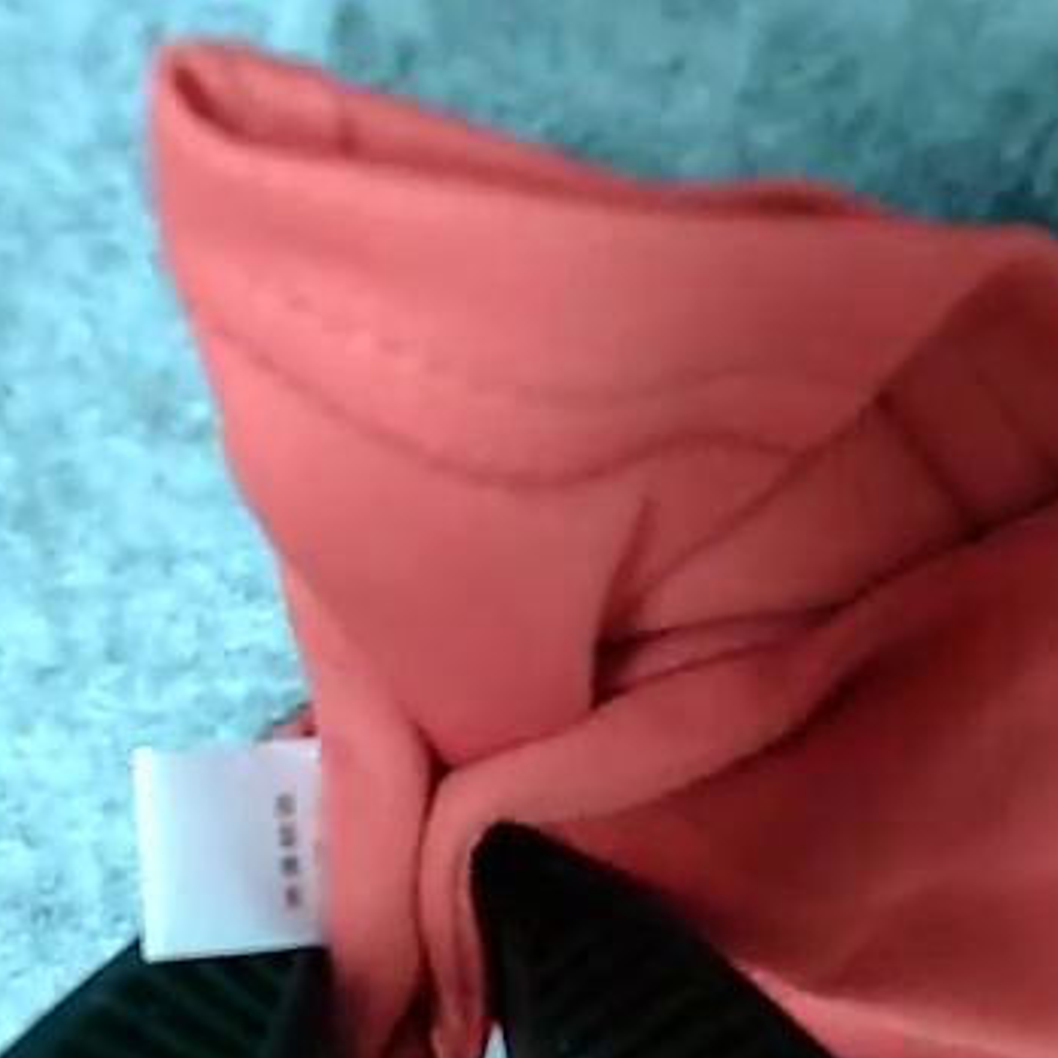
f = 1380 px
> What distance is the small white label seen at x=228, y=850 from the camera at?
4.3 in.
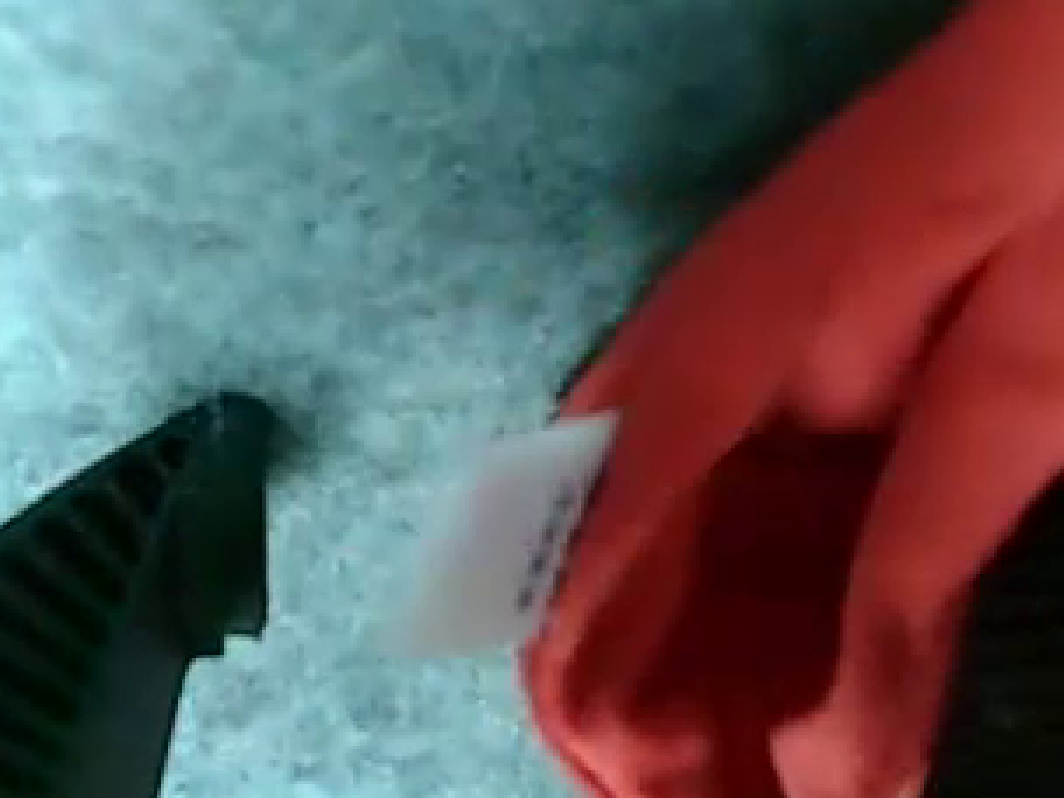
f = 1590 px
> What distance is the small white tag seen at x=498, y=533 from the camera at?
5.4 in.
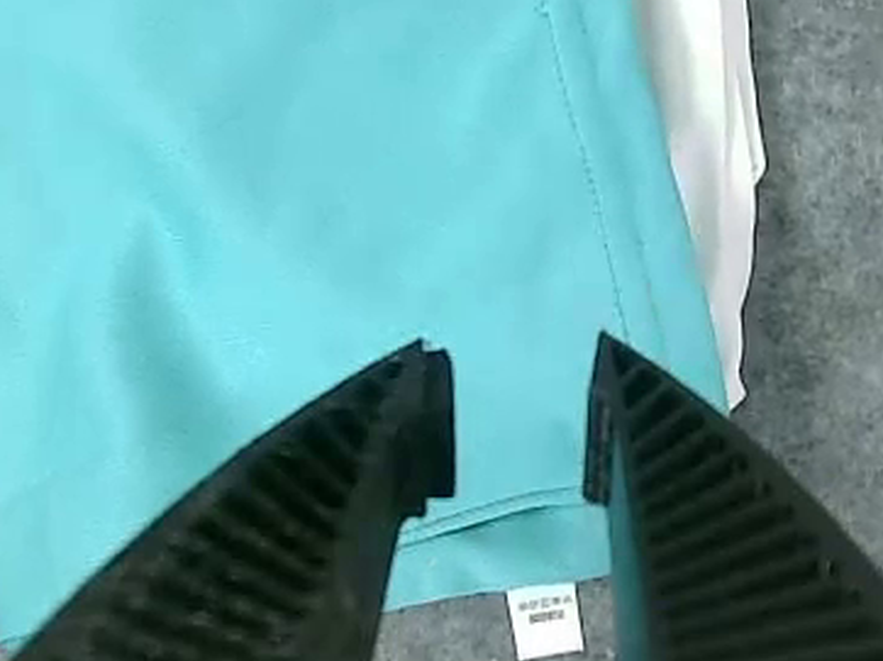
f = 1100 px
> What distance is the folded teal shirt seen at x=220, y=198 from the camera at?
8.8 in.
